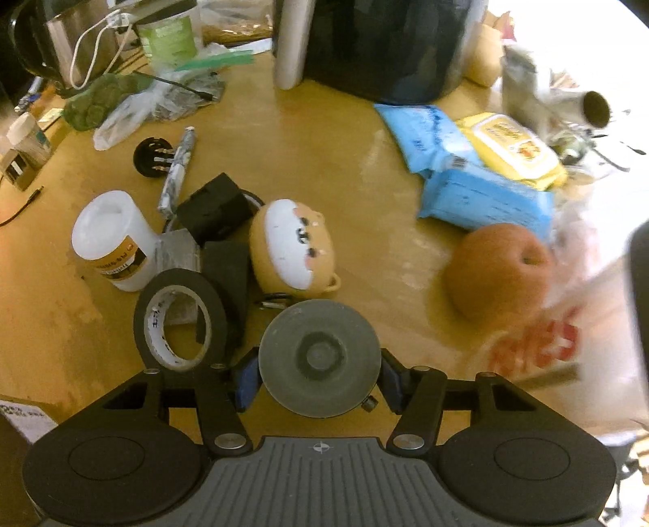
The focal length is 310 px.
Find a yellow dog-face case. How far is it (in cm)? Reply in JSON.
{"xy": [292, 255], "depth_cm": 17.5}
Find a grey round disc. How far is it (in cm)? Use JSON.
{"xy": [320, 357], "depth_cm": 12.5}
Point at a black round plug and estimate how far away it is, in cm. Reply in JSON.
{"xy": [151, 156], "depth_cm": 23.5}
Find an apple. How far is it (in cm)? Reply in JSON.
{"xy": [497, 271], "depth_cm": 16.8}
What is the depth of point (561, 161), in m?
0.25
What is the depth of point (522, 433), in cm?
5.2
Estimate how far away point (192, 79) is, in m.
0.29
